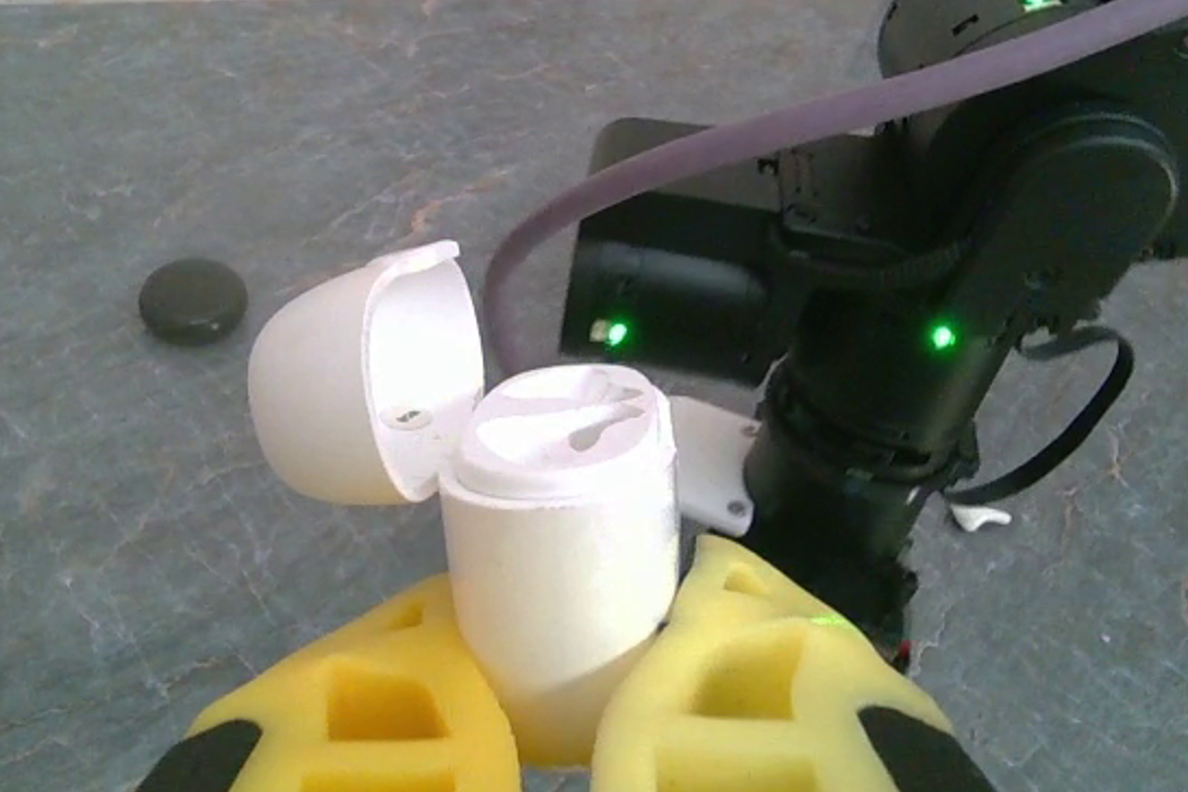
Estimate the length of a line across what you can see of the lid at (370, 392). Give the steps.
Actual size ≈ 2.0 cm
Edge pixels: (341, 278), (399, 503)
Apparent size = √((399 − 341)² + (503 − 278)²) = 232 px
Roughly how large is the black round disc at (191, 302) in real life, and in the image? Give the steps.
Actual size ≈ 4.8 cm
Edge pixels: (140, 302), (246, 302)
Apparent size = 246 − 140 = 106 px
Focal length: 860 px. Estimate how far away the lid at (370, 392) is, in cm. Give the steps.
Depth = focal length × actual size ÷ apparent size = 860 × 2.0 ÷ 232 = 7.4 cm
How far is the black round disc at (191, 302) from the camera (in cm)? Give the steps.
Depth = focal length × actual size ÷ apparent size = 860 × 4.8 ÷ 106 = 38.9 cm
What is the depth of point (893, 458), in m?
0.25
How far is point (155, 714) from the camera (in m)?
0.30
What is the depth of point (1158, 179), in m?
0.16
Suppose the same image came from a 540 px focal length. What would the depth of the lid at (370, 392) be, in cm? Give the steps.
Depth = focal length × actual size ÷ apparent size = 540 × 2.0 ÷ 232 = 4.7 cm
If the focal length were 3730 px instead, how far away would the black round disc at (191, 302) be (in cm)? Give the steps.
Depth = focal length × actual size ÷ apparent size = 3730 × 4.8 ÷ 106 = 168.9 cm
